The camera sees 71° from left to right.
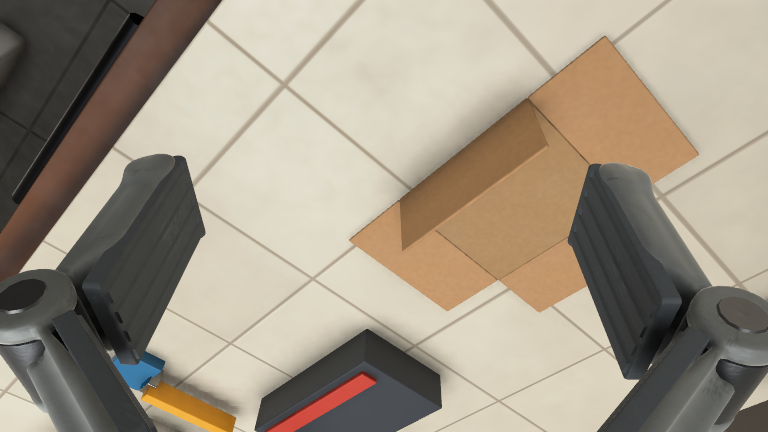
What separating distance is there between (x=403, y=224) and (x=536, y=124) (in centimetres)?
13.5

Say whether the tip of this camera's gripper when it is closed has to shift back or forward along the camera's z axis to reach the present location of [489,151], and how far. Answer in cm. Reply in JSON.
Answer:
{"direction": "forward", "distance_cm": 27.4}

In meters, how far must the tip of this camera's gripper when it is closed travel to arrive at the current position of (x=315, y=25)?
0.28

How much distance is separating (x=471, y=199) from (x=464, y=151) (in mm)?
60

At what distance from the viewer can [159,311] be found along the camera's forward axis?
11.8 centimetres

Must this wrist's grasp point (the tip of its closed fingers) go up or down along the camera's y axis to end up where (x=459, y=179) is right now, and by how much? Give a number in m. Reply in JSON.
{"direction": "up", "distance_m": 0.024}

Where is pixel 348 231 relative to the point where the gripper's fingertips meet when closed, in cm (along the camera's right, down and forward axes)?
(-3.4, 1.9, 36.8)

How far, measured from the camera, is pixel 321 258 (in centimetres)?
52.7

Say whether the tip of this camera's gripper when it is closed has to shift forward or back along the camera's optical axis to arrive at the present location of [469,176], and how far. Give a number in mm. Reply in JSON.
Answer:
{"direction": "forward", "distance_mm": 276}

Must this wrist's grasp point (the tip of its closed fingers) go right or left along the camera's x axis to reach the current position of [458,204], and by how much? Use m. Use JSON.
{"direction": "right", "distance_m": 0.056}

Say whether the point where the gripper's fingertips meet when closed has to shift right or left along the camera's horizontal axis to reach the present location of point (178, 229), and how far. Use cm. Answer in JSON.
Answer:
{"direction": "left", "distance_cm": 4.9}

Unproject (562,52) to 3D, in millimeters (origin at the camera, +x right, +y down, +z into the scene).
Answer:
(130, -119, 390)

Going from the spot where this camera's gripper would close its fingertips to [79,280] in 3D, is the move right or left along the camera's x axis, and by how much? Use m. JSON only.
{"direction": "left", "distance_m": 0.058}

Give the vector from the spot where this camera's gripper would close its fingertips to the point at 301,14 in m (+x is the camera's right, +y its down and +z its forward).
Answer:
(-0.059, -0.138, 0.243)

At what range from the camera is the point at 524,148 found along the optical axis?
37.9cm

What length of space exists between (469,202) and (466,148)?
6.3 centimetres

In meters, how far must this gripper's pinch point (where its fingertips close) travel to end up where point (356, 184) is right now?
0.34

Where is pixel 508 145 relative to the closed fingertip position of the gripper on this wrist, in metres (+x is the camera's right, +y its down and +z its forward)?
(0.092, -0.047, 0.259)

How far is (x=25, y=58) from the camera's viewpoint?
136.3 centimetres

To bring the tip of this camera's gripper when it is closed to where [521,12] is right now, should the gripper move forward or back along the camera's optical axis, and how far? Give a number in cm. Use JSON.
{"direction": "forward", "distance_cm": 23.7}
